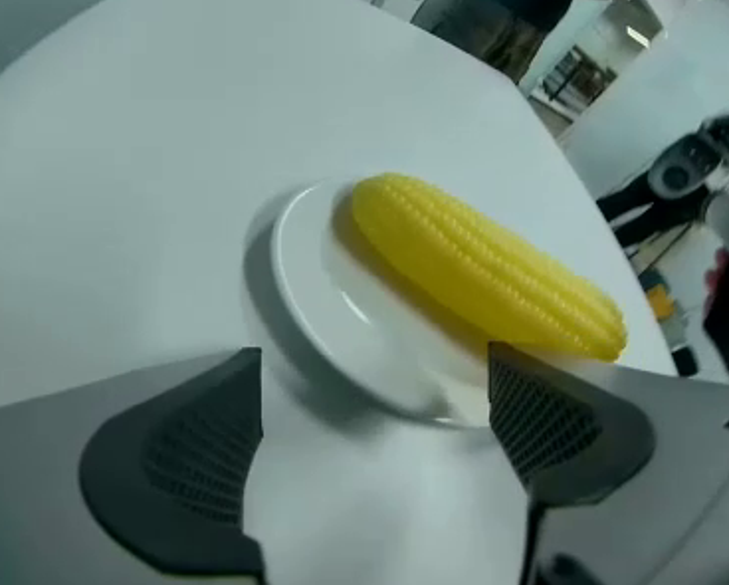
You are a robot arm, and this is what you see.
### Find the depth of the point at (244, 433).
Depth: 85 mm.

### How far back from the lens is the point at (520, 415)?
77 mm from the camera.

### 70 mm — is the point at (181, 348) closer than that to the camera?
no

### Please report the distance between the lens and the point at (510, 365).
Roughly 81 mm.

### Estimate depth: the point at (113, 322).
The camera is 102 mm from the point at (113, 322).

